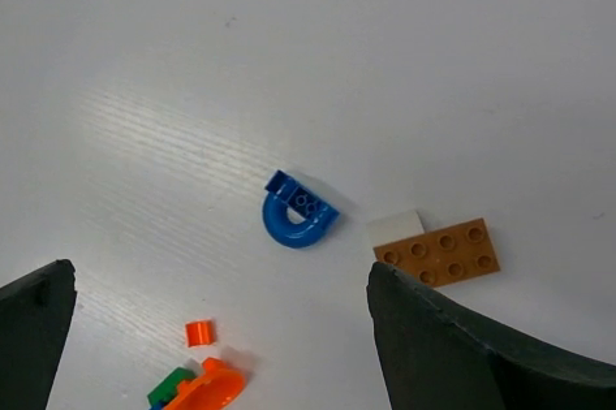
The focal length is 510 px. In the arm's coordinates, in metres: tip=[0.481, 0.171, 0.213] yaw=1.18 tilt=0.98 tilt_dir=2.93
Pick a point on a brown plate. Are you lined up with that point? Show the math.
Brown plate: pixel (444, 253)
Spot straight below the gripper: (307, 259)
Gap right in the picture: about 0.082 m
Gap up in the picture: about 0.005 m
Picture right, in the arm's axes = (cos(yaw), sin(yaw)) = (cos(1.18), sin(1.18)) = (0.381, 0.925)
Picture up, in the arm's axes = (-sin(yaw), cos(yaw)) = (-0.925, 0.381)
Move = gap right * picture right + gap up * picture up = 0.082 * (0.381, 0.925) + 0.005 * (-0.925, 0.381) = (0.027, 0.078) m
Goal = tip + move = (0.481, 0.171) + (0.027, 0.078) = (0.508, 0.249) m
Distance to move = sqrt(0.027^2 + 0.078^2) = 0.083 m
Lined up (within 0.02 m)? 0.083 >= 0.02, so no
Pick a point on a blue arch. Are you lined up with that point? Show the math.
Blue arch: pixel (297, 216)
Spot straight below the gripper: (307, 259)
Gap right in the picture: about -0.005 m
Gap up in the picture: about 0.028 m
Picture right, in the arm's axes = (cos(yaw), sin(yaw)) = (cos(1.18), sin(1.18)) = (0.381, 0.925)
Picture up, in the arm's axes = (-sin(yaw), cos(yaw)) = (-0.925, 0.381)
Move = gap right * picture right + gap up * picture up = -0.005 * (0.381, 0.925) + 0.028 * (-0.925, 0.381) = (-0.028, 0.006) m
Goal = tip + move = (0.481, 0.171) + (-0.028, 0.006) = (0.453, 0.177) m
Distance to move = sqrt((-0.028)^2 + 0.006^2) = 0.029 m
Lined up (within 0.02 m)? 0.029 >= 0.02, so no
